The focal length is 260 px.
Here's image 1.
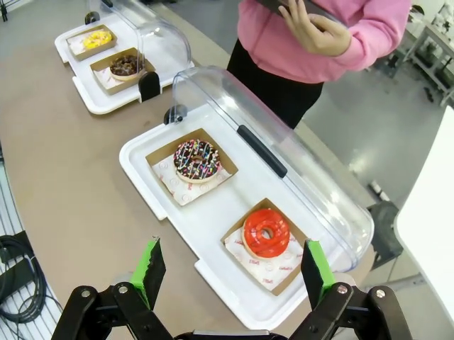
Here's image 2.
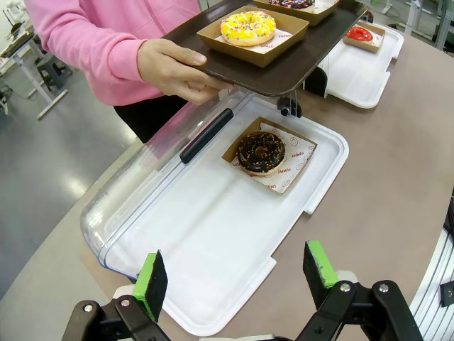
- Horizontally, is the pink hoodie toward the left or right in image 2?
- Left.
